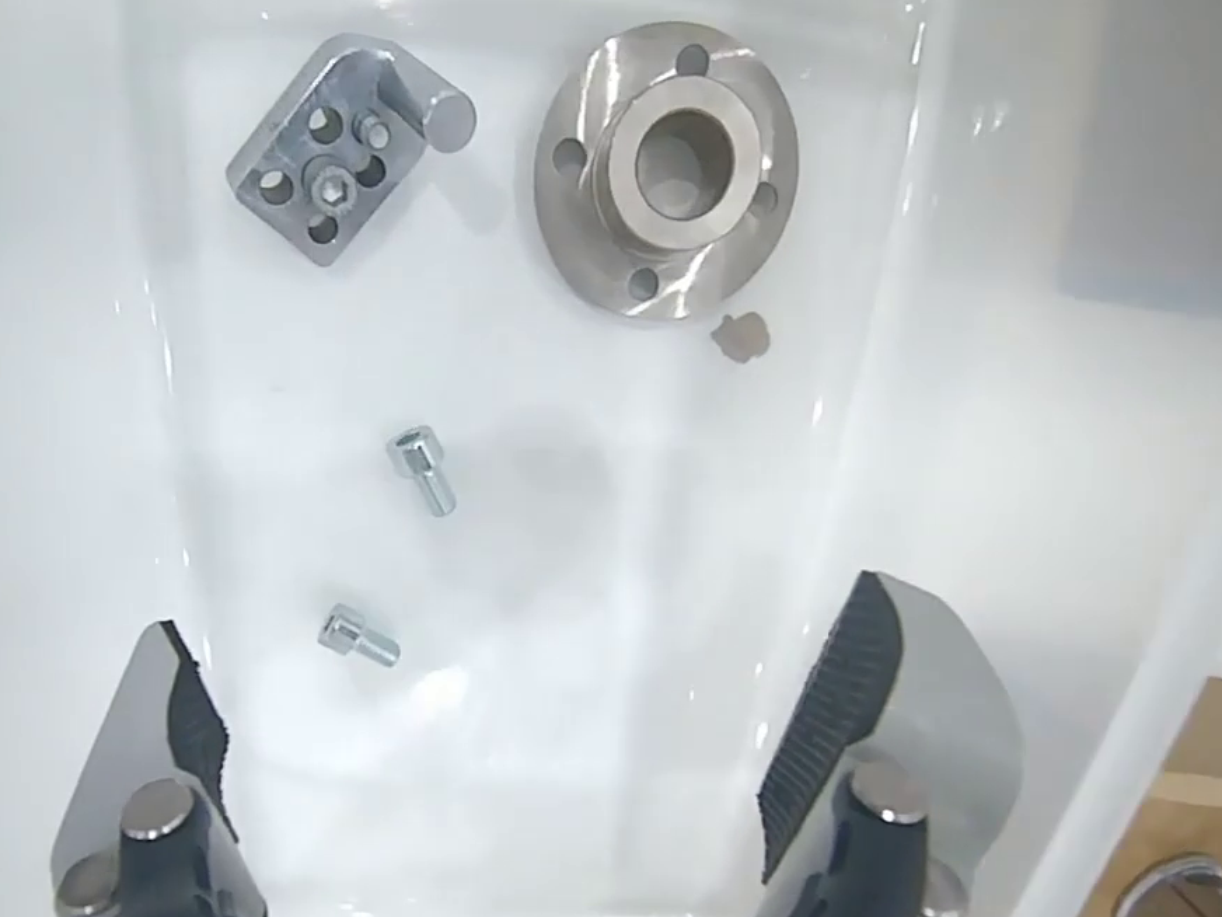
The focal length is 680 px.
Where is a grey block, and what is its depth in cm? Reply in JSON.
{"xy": [348, 146], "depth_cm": 13.9}
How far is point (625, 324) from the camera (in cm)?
16.2
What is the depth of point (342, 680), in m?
0.20
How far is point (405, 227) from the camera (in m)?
0.15
